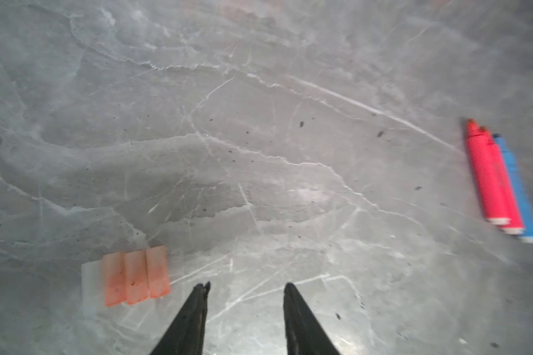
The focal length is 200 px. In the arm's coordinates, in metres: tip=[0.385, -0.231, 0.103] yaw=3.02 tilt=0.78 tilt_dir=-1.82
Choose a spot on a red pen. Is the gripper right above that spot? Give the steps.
Red pen: at (477, 143)
Where the gripper would land: (230, 275)
Offset right in the image ≈ 0.294 m
Offset up in the image ≈ 0.132 m
Image right, in the arm's axes = (cos(yaw), sin(yaw)) = (cos(3.02), sin(3.02)) = (-0.993, 0.121)
Image up, in the arm's axes = (-sin(yaw), cos(yaw)) = (-0.121, -0.993)
Move = offset right * image right + offset up * image up = 0.294 * (-0.993, 0.121) + 0.132 * (-0.121, -0.993) = (-0.308, -0.096) m
Target = tip + move = (0.385, -0.231) + (-0.308, -0.096) = (0.077, -0.327) m
Length of the move = sqrt((-0.308)^2 + (-0.096)^2) = 0.323 m
Lined up (within 0.02 m)? 0.323 >= 0.02, so no
